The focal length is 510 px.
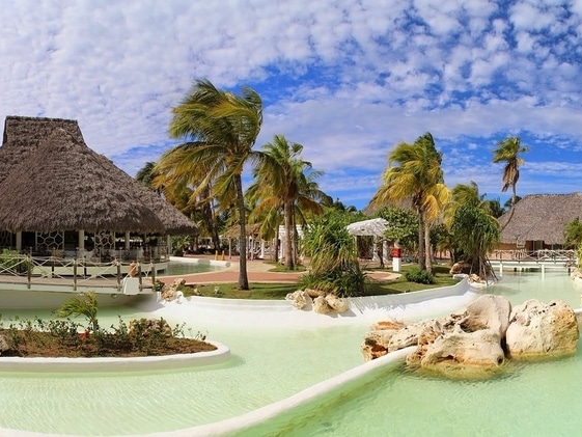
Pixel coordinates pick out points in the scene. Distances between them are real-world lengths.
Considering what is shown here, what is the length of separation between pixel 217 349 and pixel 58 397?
313cm

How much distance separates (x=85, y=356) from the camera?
9114mm

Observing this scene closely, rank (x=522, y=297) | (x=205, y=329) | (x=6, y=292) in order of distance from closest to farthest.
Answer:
1. (x=205, y=329)
2. (x=6, y=292)
3. (x=522, y=297)

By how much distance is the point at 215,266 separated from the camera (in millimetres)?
30727

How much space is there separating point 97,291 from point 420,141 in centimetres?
1569

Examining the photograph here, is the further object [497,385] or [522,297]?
[522,297]

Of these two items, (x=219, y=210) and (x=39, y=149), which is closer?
(x=219, y=210)

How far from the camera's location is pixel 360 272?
1607cm

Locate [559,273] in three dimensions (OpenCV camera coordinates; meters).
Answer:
(15.93, 3.26, 30.55)

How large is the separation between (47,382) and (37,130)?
2074 cm

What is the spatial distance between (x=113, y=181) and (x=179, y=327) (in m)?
10.9

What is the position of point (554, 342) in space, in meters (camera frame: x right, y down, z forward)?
(5.10, 2.39, 9.98)

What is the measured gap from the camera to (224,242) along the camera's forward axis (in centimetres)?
4709

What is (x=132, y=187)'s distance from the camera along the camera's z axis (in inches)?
956

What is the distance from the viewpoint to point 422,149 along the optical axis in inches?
878

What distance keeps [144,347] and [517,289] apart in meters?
18.3

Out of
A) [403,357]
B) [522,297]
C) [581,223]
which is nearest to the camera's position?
[403,357]

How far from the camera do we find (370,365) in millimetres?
8484

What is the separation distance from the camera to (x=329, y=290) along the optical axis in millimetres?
15155

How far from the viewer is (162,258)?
978 inches

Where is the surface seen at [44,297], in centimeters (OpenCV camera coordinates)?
(-784, 250, 1627)

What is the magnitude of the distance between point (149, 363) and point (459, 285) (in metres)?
13.5
